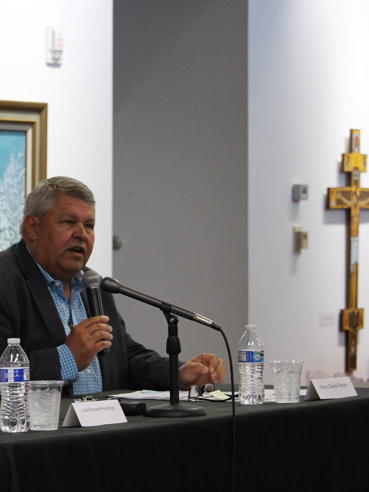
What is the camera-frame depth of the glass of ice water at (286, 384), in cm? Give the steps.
Opposite edges: (286, 360), (286, 403)
Actual size across the view ≈ 12.4 cm
Size in the image = 403 − 360 = 43 px
Focal length ≈ 1640 px
Depth = focal length × actual size / size in the image = 1640 × 12.4 / 43 = 472.9 cm
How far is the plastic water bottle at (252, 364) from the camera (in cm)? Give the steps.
Opposite edges: (250, 324), (251, 405)
Actual size across the view ≈ 23.6 cm
Size in the image = √((251 − 250)² + (405 − 324)²) = 81 px
Depth = focal length × actual size / size in the image = 1640 × 23.6 / 81 = 477.8 cm
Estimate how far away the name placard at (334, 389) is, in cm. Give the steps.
Opposite edges: (304, 398), (357, 393)
Actual size across the view ≈ 16.3 cm
Size in the image = √((357 − 304)² + (398 − 393)²) = 53 px
Depth = focal length × actual size / size in the image = 1640 × 16.3 / 53 = 504.4 cm
